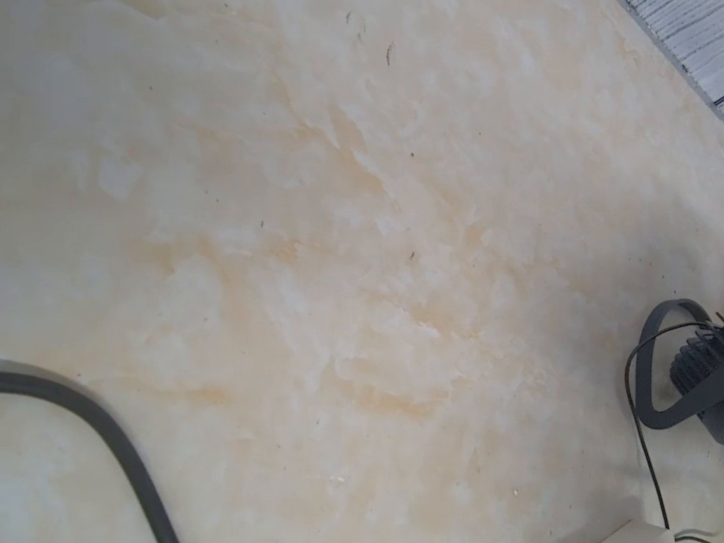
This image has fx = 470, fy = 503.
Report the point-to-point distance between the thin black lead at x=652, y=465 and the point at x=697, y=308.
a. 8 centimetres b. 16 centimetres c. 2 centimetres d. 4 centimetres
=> b. 16 centimetres
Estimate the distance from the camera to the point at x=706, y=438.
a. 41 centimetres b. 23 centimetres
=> a. 41 centimetres
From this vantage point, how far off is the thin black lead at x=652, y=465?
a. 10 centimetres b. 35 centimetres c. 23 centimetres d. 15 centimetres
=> b. 35 centimetres
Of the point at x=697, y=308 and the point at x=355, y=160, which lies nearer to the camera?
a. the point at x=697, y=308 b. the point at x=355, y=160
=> b. the point at x=355, y=160
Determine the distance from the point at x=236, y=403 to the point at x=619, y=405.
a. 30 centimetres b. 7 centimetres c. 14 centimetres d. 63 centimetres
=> a. 30 centimetres
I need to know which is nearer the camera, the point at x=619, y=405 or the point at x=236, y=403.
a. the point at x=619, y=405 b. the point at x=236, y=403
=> b. the point at x=236, y=403
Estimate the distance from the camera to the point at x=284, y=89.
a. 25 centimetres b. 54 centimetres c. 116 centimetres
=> a. 25 centimetres
